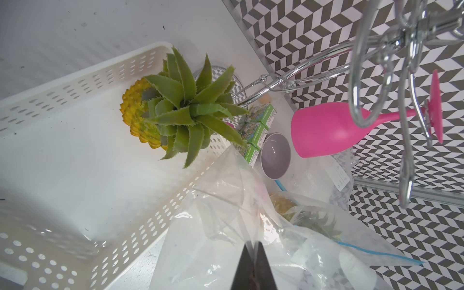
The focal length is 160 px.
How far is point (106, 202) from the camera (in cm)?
27.0
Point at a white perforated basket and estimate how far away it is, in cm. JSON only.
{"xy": [62, 150], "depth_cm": 23.6}
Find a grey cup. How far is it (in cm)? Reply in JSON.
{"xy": [275, 155], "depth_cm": 45.9}
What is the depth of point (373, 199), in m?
0.70
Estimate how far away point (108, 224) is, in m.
0.27
